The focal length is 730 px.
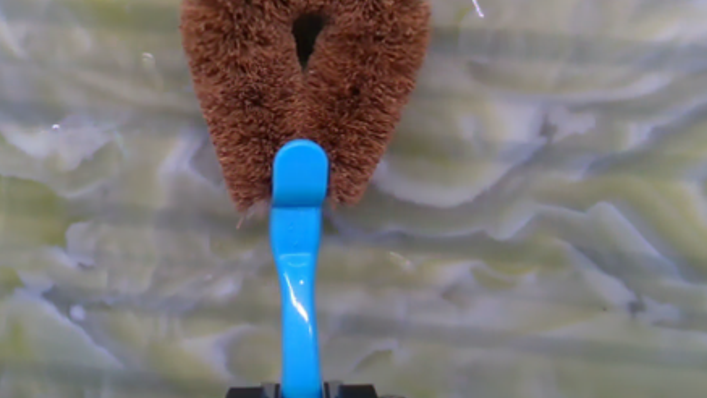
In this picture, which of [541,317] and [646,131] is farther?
[541,317]

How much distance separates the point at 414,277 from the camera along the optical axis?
29.7 cm

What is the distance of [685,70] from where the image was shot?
0.263m

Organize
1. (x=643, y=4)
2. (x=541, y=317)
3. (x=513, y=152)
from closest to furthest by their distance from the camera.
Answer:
(x=643, y=4), (x=513, y=152), (x=541, y=317)

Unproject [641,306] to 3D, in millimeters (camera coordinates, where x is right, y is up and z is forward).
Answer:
(113, -42, 295)

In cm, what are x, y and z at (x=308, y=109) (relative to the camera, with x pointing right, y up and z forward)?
(-1.3, 2.5, 20.4)

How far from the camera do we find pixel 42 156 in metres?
0.288

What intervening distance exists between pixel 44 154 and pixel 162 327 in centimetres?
8.8

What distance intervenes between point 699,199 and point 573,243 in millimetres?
47

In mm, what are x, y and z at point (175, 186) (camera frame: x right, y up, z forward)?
(-71, 5, 290)

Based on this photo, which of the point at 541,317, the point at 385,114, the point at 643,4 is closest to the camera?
the point at 385,114

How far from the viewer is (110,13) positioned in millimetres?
267

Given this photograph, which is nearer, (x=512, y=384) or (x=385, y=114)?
(x=385, y=114)

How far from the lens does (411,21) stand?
0.198 metres

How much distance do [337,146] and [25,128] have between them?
14.7 cm

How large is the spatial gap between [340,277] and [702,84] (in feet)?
0.494

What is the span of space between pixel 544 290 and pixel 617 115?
74 millimetres

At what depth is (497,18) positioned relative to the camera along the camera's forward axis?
0.853 ft

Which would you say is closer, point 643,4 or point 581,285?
point 643,4

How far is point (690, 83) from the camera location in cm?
26.4

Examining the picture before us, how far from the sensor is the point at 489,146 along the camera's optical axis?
0.276 m

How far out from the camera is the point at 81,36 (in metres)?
0.270

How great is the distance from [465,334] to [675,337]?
3.22 inches
